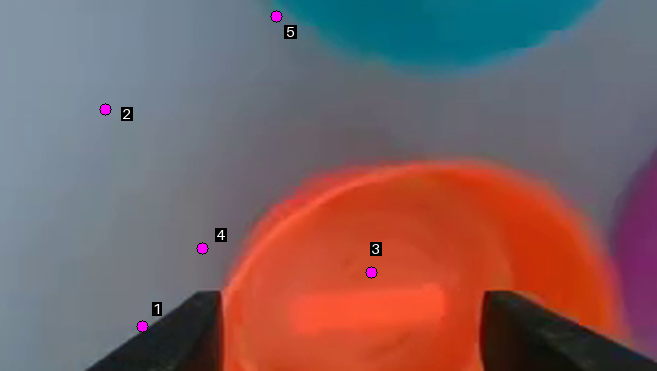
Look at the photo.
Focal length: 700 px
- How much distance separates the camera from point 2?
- 8.1 in.
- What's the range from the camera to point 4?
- 8.8 in.
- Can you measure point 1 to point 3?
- 3.0 in.
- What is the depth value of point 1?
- 8.9 in.
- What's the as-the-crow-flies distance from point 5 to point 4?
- 3.0 in.
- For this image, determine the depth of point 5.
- 8.4 in.
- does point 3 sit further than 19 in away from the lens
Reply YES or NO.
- NO.
